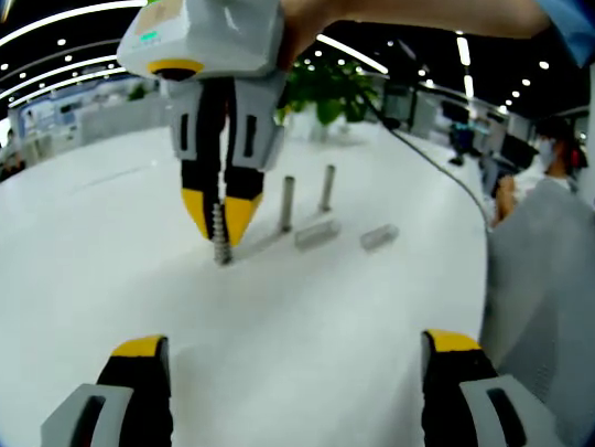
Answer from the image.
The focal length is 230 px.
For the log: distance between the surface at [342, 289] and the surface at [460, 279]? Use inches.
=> Somewhere around 5 inches.
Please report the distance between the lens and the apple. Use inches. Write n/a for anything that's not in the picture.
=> n/a
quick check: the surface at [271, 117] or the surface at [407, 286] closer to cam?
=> The surface at [271, 117], I think.
